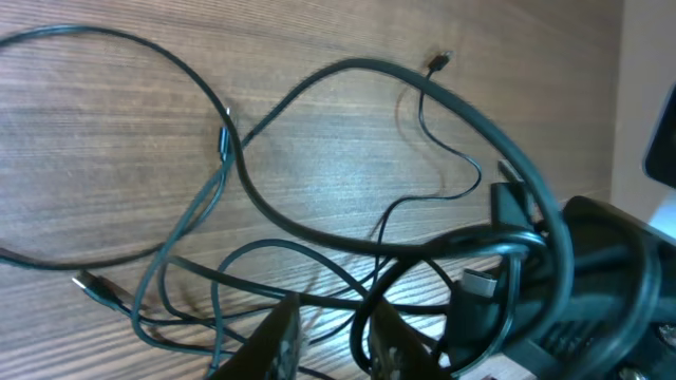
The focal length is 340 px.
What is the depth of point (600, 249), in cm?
12.3
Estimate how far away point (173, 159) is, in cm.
21.5
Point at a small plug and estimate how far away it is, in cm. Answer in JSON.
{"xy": [95, 288], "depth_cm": 19.4}
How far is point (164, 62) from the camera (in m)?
0.207
